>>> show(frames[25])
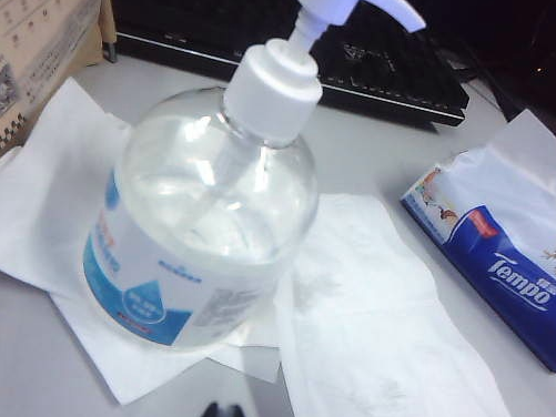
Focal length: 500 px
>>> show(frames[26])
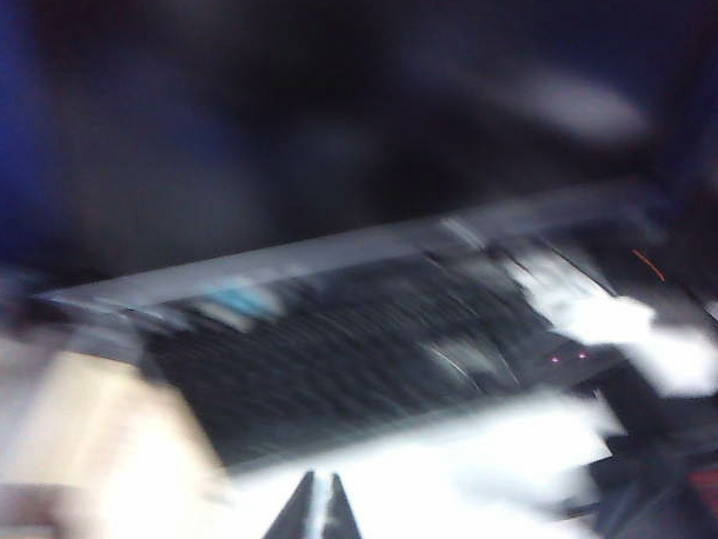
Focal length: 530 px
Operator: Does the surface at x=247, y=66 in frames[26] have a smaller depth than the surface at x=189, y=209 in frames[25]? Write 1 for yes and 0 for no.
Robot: 0
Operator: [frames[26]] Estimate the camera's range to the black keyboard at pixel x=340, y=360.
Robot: 18 in
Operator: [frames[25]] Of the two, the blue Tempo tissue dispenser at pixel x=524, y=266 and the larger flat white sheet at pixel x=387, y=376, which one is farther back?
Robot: The blue Tempo tissue dispenser
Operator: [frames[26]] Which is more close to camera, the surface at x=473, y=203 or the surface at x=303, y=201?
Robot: The surface at x=303, y=201
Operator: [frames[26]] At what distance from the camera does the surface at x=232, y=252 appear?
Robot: 14 in
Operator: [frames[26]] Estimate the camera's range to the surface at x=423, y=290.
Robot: 21 in
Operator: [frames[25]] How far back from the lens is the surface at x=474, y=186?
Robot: 14 in
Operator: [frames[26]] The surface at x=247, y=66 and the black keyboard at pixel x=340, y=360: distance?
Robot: 10 in
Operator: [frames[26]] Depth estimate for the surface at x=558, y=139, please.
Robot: 18 in
